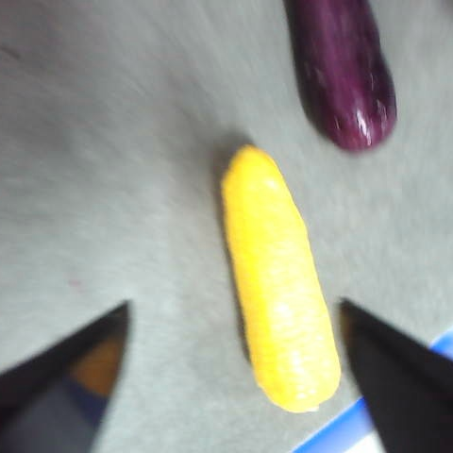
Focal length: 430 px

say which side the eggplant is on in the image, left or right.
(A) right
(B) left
(A) right
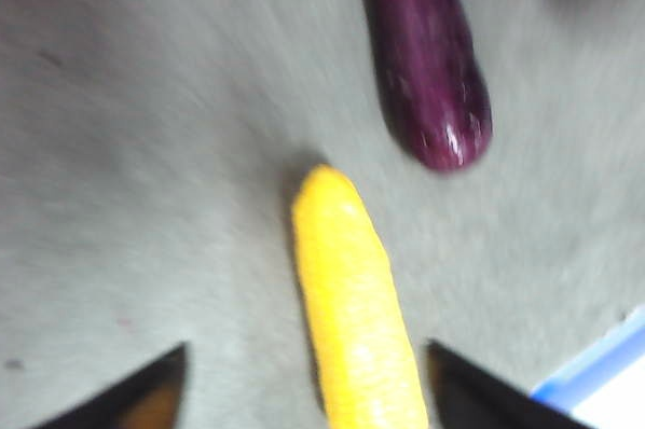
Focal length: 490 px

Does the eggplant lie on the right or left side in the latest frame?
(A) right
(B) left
(A) right
